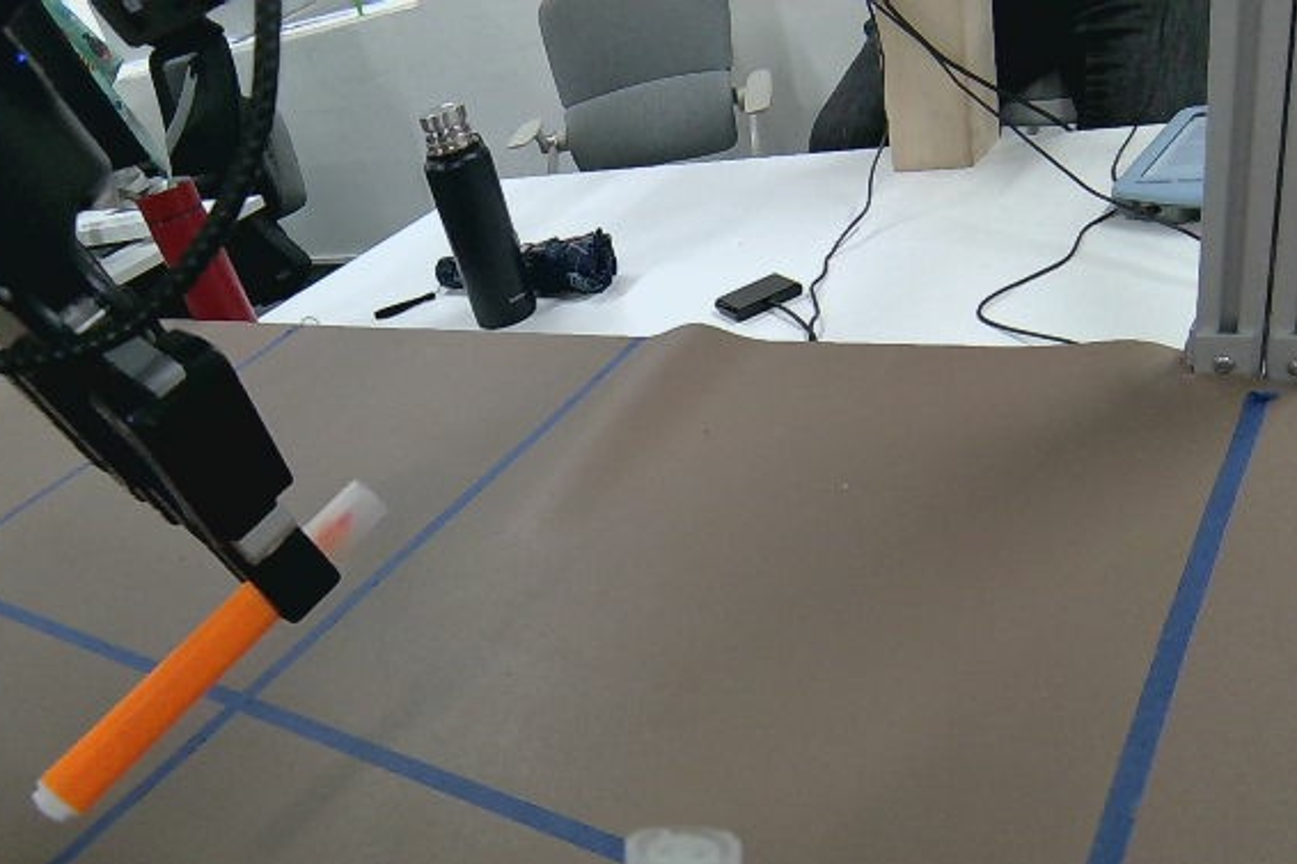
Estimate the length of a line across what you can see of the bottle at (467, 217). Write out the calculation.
Actual size ≈ 7.0 cm
Edge pixels: (442, 226), (505, 205)
Apparent size = √((505 - 442)² + (226 - 205)²) = 66 px
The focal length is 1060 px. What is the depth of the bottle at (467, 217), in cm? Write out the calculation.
Depth = focal length × actual size / apparent size = 1060 × 7.0 / 66 = 112.4 cm
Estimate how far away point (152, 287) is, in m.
0.25
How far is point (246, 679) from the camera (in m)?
0.56
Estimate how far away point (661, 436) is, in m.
0.65
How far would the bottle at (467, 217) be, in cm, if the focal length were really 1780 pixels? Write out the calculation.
Depth = focal length × actual size / apparent size = 1780 × 7.0 / 66 = 188.8 cm
